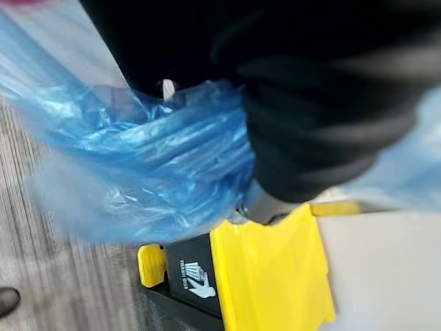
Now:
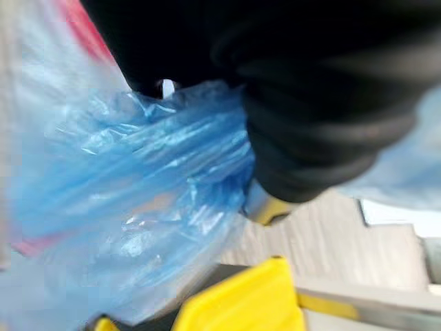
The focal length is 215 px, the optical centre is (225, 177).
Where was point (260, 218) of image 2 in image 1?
on the gripper
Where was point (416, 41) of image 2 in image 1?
on the gripper
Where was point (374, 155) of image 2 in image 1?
on the gripper
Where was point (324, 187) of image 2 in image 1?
on the gripper
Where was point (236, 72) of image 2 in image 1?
on the gripper
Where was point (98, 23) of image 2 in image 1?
on the gripper
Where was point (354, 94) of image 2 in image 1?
on the gripper
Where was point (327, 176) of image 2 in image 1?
on the gripper
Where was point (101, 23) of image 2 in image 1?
on the gripper
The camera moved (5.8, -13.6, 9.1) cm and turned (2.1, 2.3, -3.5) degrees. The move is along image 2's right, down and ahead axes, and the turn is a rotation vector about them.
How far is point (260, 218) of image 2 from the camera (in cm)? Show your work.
Same point in image 1: it moves with the camera, so can't triangulate
Depth by eye ≈ 10.1 cm
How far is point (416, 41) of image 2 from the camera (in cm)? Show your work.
Same point in image 1: it moves with the camera, so can't triangulate
Depth by eye ≈ 4.2 cm
